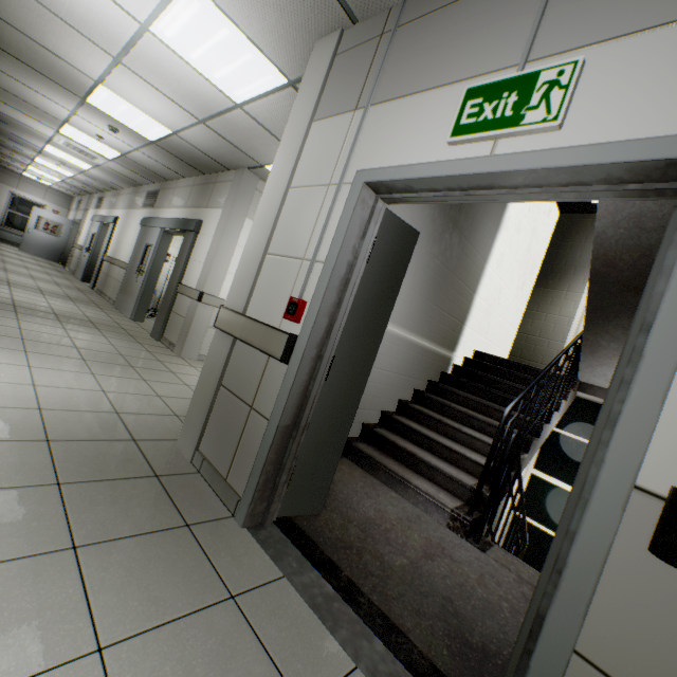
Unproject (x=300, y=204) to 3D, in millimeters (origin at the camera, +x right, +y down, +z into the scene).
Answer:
(-256, -911, 2305)

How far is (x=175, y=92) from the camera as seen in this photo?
4.02 meters

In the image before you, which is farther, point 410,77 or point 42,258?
point 42,258

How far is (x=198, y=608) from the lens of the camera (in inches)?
54.0

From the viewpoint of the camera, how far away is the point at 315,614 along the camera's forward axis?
60.8 inches

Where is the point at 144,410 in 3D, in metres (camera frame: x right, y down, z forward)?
(-1.75, 0.65, 3.05)

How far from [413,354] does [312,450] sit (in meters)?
2.51

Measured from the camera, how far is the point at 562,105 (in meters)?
1.29

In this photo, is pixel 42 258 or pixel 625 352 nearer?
pixel 625 352

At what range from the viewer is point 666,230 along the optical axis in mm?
1229

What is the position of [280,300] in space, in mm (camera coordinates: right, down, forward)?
(-377, -246, 2215)

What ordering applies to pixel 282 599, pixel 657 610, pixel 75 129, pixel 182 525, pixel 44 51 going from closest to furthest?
pixel 657 610 → pixel 282 599 → pixel 182 525 → pixel 44 51 → pixel 75 129

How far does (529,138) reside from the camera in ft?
4.53

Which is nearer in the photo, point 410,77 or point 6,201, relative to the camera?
point 410,77

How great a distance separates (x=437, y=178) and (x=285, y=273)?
110 cm

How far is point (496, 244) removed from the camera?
529 centimetres

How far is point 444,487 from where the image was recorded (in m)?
3.23

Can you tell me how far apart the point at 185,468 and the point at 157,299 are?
961 centimetres

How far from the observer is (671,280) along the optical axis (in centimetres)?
99

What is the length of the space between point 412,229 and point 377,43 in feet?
3.83

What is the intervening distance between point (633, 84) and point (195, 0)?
3083mm

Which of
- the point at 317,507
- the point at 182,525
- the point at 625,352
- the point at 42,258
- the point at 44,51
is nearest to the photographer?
the point at 625,352

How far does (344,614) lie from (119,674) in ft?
3.05
